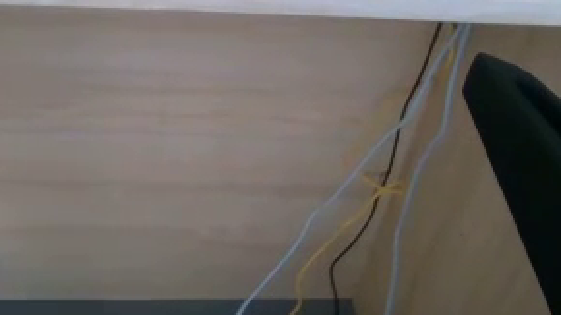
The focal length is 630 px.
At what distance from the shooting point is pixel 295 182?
104.2 centimetres

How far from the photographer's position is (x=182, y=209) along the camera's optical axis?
41.17 inches

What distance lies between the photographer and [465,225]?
2.913 feet

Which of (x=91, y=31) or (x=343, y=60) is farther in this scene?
(x=343, y=60)

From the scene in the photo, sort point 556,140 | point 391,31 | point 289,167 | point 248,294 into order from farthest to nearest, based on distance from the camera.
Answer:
1. point 248,294
2. point 289,167
3. point 391,31
4. point 556,140

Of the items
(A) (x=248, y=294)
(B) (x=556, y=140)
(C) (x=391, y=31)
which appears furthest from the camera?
(A) (x=248, y=294)

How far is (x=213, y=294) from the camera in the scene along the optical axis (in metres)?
1.225

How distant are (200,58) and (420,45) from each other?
12.01 inches

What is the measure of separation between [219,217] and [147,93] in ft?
0.957

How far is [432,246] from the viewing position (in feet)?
3.177

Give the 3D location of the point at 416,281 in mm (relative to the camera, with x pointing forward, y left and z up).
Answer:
(1017, -200, -187)

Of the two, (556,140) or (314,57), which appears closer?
(556,140)

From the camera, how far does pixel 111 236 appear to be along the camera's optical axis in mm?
1067

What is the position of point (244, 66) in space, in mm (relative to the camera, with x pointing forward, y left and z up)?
(865, 53, 126)

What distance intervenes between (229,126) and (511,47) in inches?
15.40

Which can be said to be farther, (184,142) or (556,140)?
(184,142)

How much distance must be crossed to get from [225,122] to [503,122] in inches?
32.10

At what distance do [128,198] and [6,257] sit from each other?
10.65 inches

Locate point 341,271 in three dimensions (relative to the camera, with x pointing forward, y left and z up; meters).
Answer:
(1.192, -0.103, -0.206)

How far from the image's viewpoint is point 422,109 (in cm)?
94.5

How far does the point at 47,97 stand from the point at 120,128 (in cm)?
11.8

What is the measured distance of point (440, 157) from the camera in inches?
36.78

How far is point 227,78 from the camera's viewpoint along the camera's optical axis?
34.45 inches
